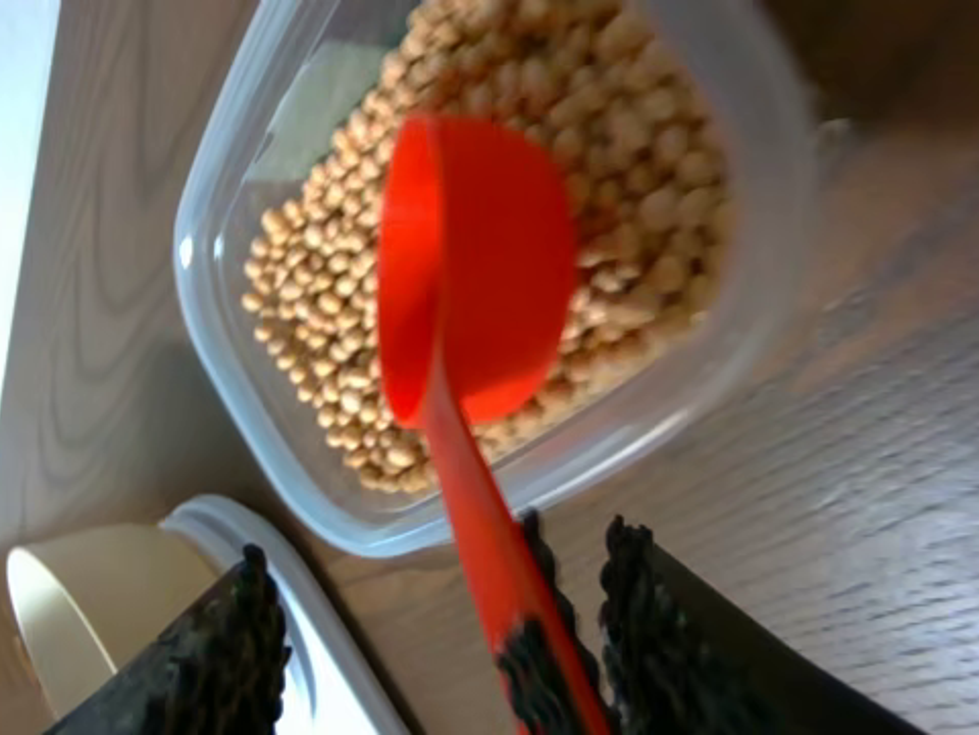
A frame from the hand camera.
- tool tip to the scoop (cm): 6.3
